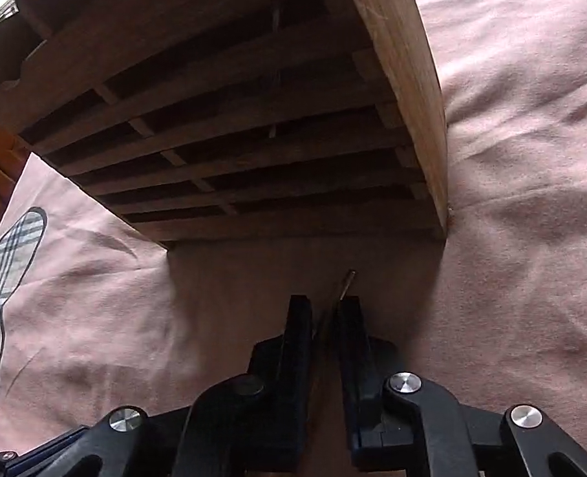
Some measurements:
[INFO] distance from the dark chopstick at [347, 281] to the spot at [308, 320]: 2.9 centimeters
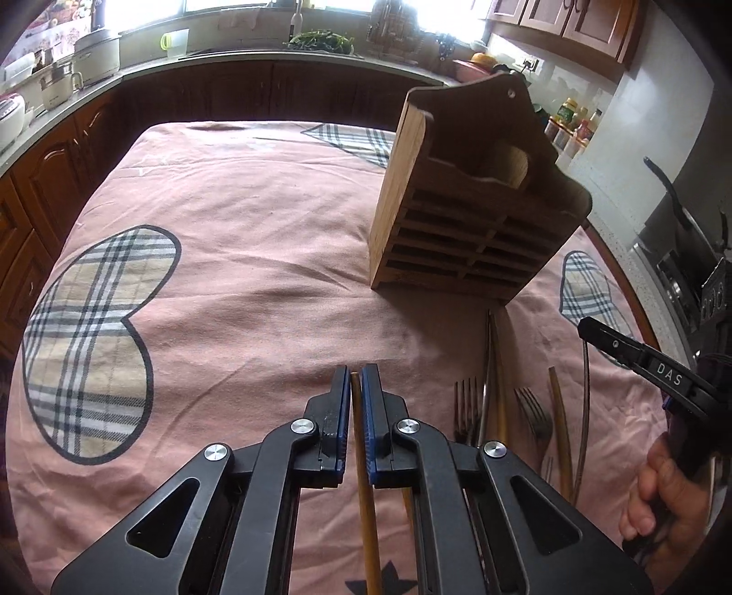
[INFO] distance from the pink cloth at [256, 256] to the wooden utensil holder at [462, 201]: 15.7 centimeters
